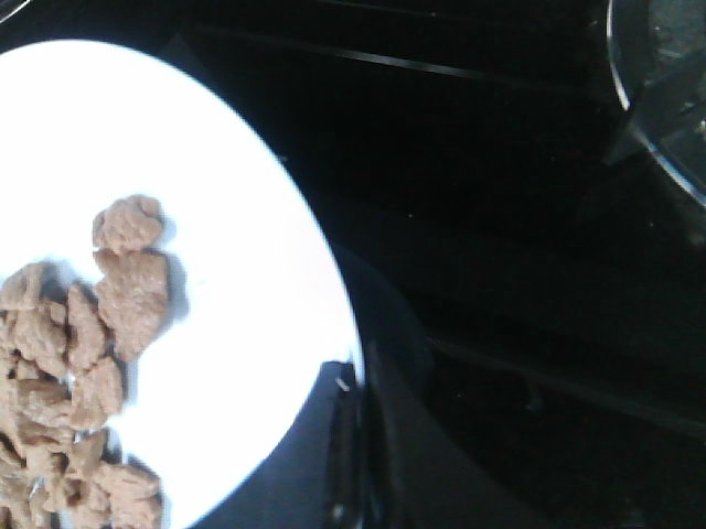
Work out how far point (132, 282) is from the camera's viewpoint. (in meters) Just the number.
0.150

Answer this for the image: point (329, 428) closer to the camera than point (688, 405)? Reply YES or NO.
YES.

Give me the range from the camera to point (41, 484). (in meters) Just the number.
0.157

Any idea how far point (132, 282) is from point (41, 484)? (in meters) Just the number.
0.066

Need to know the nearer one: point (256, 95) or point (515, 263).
point (515, 263)

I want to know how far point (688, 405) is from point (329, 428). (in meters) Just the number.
0.137

